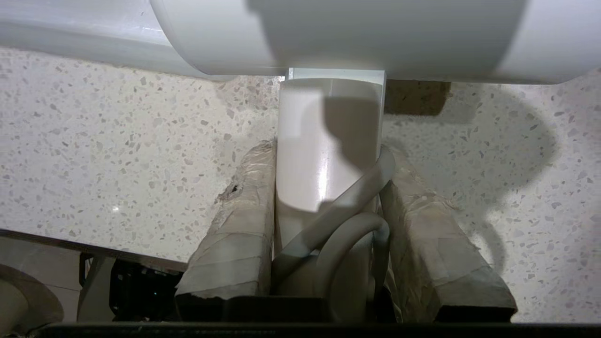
<question>I'm checking: the point at (82, 151) further than 15 cm from the camera? (yes/no)</question>
<answer>yes</answer>
<question>Give me the depth of the point at (549, 266). (in centimetres)</question>
<answer>19.4</answer>
<question>Is the point at (202, 174) out past 10 cm from the camera? (yes/no)</question>
<answer>yes</answer>
